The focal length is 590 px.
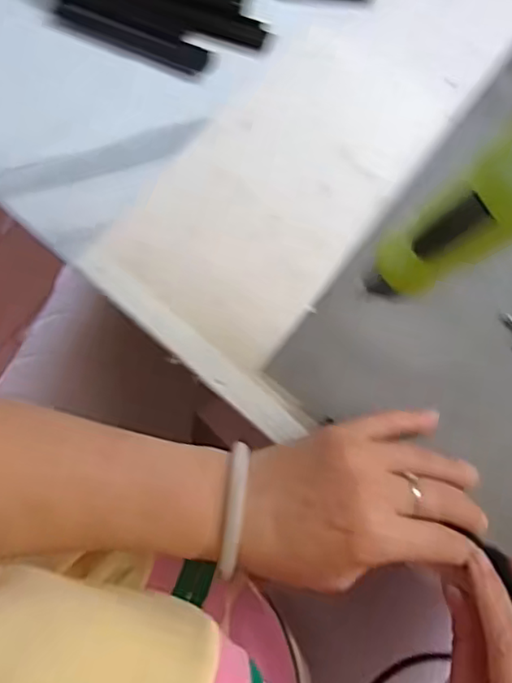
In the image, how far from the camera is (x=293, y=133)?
1.309 ft

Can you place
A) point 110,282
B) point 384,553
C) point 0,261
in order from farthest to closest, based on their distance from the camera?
1. point 0,261
2. point 110,282
3. point 384,553

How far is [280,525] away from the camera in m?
0.331

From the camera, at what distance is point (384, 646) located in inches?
22.33

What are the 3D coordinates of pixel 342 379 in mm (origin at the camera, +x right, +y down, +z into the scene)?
(56, 22, 395)

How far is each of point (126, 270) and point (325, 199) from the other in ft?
0.478

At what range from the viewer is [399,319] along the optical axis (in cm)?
39.7

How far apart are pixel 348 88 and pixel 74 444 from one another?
0.969 ft

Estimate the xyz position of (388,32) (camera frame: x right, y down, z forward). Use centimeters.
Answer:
(9.8, -22.7, 39.9)

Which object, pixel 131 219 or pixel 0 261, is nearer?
pixel 131 219

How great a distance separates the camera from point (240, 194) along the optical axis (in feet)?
1.313

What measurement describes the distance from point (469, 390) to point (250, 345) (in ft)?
0.479

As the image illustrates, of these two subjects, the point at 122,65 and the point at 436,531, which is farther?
the point at 122,65

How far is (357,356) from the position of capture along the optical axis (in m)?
0.397

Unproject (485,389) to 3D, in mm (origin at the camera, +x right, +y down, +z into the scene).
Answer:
(150, 28, 397)

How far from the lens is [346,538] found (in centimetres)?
32.3

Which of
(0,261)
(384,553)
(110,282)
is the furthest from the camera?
(0,261)

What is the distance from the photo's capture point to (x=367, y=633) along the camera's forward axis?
0.572 m

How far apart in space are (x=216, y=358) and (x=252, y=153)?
144mm

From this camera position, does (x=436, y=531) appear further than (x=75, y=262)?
No

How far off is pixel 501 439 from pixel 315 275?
0.515ft

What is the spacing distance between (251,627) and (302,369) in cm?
18.1

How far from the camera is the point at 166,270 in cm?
39.8
